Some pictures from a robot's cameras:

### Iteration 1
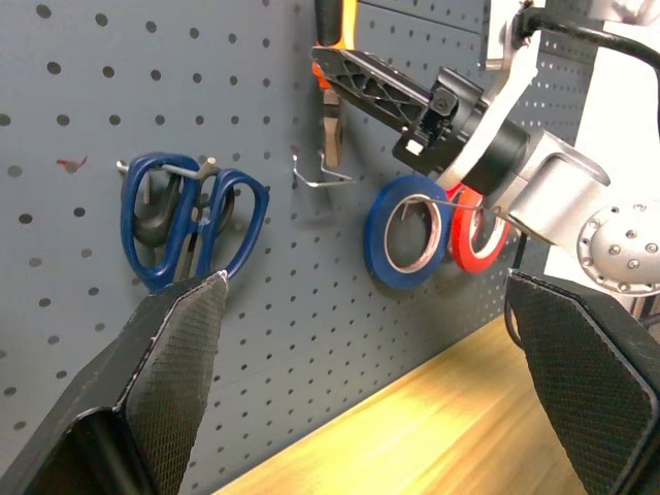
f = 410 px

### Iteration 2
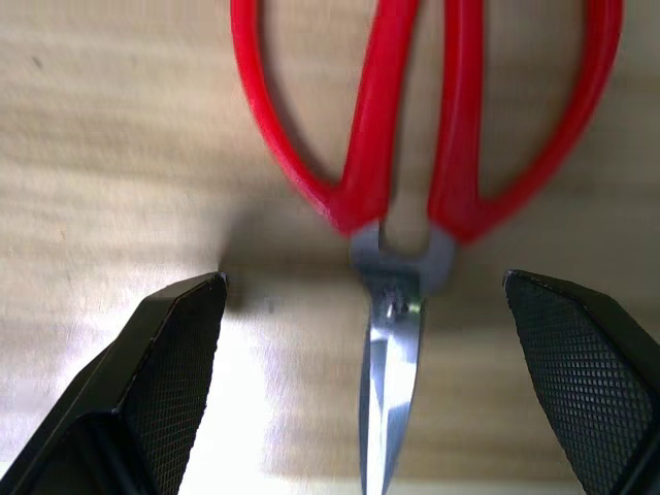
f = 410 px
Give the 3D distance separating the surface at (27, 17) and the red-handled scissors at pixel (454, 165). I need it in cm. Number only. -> 10.5
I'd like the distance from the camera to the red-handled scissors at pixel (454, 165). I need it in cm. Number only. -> 9.8
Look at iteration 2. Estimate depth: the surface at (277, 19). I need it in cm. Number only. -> 9.4
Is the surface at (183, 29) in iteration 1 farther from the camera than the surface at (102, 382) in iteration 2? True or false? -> true
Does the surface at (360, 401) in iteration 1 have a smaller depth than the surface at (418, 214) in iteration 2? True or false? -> false
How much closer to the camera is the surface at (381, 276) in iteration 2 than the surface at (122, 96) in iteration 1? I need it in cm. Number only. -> 11.8
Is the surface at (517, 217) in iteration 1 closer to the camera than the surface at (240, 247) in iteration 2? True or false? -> false
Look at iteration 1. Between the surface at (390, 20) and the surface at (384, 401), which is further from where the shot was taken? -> surface at (384, 401)
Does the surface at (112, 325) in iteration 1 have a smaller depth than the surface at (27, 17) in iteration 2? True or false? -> false
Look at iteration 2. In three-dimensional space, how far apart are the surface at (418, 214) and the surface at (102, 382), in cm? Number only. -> 7.5
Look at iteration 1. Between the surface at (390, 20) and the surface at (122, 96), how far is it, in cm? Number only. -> 21.6
